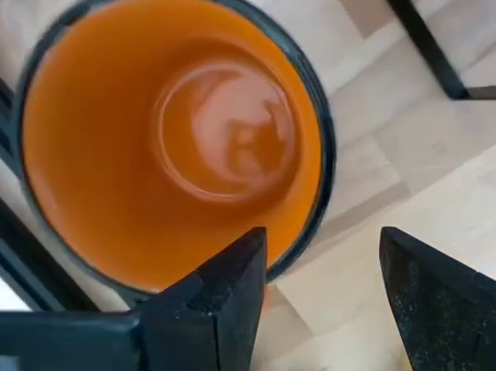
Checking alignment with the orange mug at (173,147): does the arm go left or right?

Left

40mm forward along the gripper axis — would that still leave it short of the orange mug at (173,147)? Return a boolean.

True

